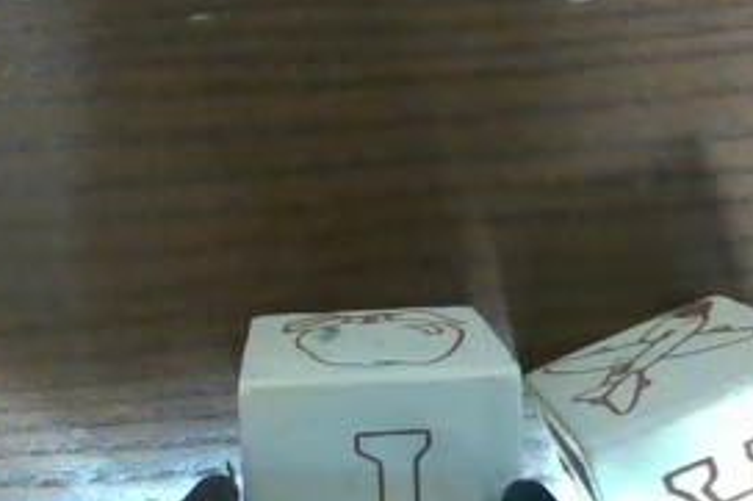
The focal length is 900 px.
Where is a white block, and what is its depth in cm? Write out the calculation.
Position in the image: (377, 388)
Edges: (245, 474), (518, 461)
Span in the image = √((518 − 245)² + (474 − 461)²) = 273 px
Physical span ≈ 2.8 cm
Distance = focal length × physical span ÷ span in the image = 900 × 2.8 ÷ 273 = 9.2 cm
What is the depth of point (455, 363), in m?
0.09
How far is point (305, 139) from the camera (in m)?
0.12
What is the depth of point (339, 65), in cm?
11.9
